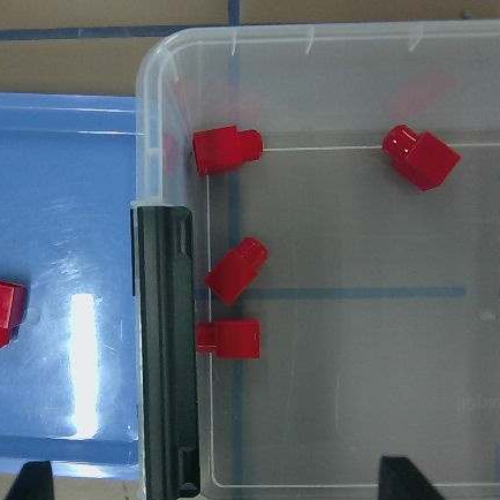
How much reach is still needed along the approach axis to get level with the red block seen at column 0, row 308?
30.0 cm
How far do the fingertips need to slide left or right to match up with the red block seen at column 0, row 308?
16.2 cm left
